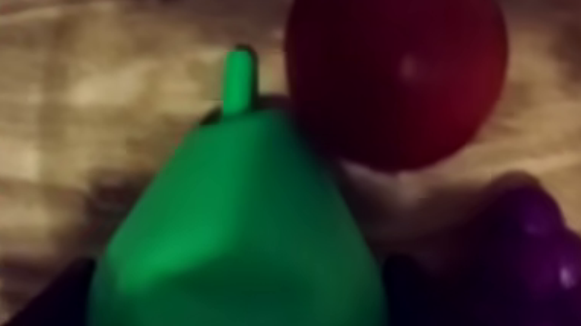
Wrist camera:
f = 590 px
### From the small red fruit seen at <393, 57>, how far is the round wooden board seen at <41, 57> in centimeters? Answer in a sentence.
Measured in 3D, the distance from the small red fruit seen at <393, 57> to the round wooden board seen at <41, 57> is 8.9 cm.

### From the point at <463, 244>, how far is the point at <431, 20> in centimeters? Answer in a sentence.
Measured in 3D, the distance from the point at <463, 244> to the point at <431, 20> is 6.7 cm.

### From the point at <411, 93>, how far is the point at <502, 287> in centimeters? Answer in a sentence.
Measured in 3D, the distance from the point at <411, 93> to the point at <502, 287> is 5.0 cm.

### From the point at <0, 72>, how far is the point at <183, 11> in centimeters? Answer in a sentence.
Measured in 3D, the distance from the point at <0, 72> to the point at <183, 11> is 5.1 cm.

### Which is nearer to us in this shot, the small red fruit seen at <393, 57> or the round wooden board seen at <41, 57>? Answer in a sentence.
When the small red fruit seen at <393, 57> and the round wooden board seen at <41, 57> are compared by distance to the camera, the closer is the small red fruit.

### What is the depth separation between the point at <411, 93> and the point at <463, 244>, the farther of the two in centimeters? Answer in a sentence.
The difference in camera distance, the point at <463, 244> minus the point at <411, 93>, is 4.1 cm.

### Under 20 cm from the camera, the point at <431, 20>? Return a boolean.
True

